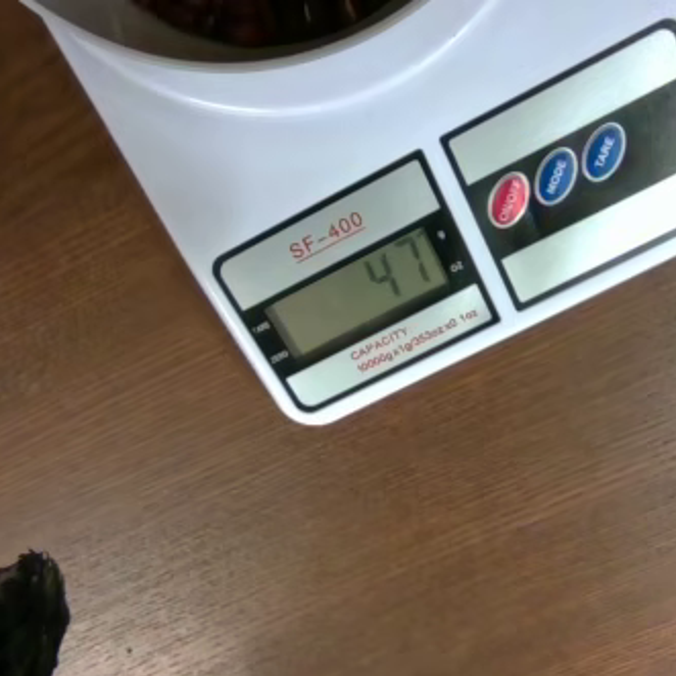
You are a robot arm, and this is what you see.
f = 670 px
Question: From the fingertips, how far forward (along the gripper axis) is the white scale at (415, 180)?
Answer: 11.8 centimeters along the approach axis.

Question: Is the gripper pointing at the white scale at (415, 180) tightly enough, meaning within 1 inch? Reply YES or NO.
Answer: NO

